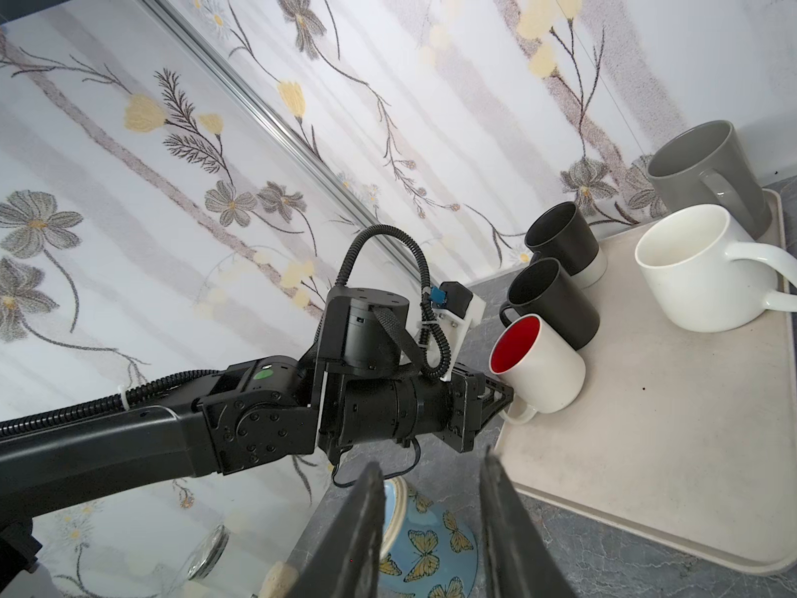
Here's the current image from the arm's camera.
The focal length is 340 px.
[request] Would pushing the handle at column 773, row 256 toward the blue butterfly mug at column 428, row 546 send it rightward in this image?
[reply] No.
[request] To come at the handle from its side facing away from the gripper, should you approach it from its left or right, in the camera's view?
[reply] Right.
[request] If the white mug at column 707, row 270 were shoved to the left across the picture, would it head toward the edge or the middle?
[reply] The middle.
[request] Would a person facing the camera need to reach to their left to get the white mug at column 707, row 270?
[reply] Yes.
